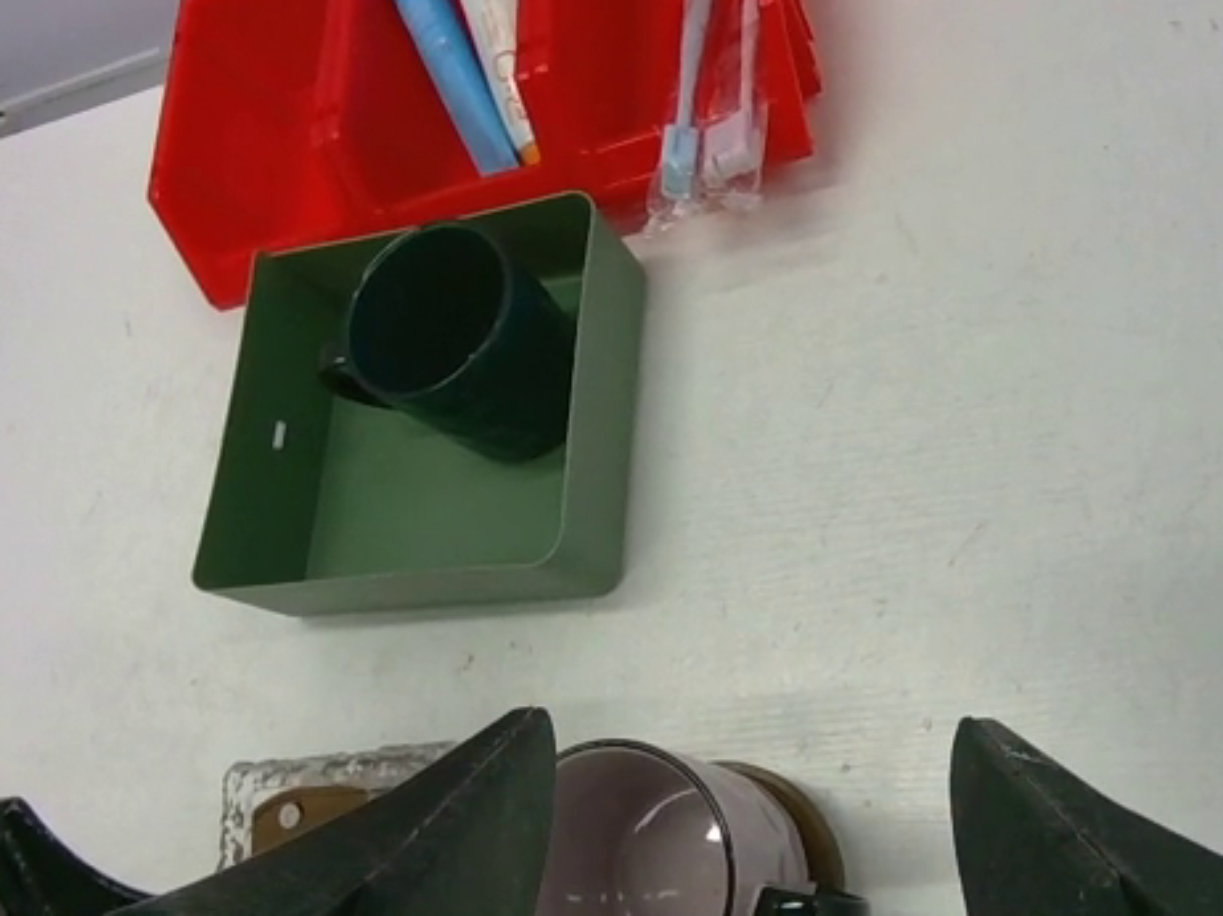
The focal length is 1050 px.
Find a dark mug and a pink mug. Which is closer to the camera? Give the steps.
Dark mug: pixel (456, 334), depth ≈ 51.4 cm
Pink mug: pixel (636, 877), depth ≈ 41.0 cm
Comparison: 41.0 < 51.4
Closer to the camera: pink mug
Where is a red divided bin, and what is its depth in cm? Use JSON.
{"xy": [258, 136], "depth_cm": 62.3}
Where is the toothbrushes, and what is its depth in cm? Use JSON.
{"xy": [708, 83], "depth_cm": 48.9}
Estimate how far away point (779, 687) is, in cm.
44.7
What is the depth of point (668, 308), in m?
0.519
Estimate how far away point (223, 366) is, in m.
0.621
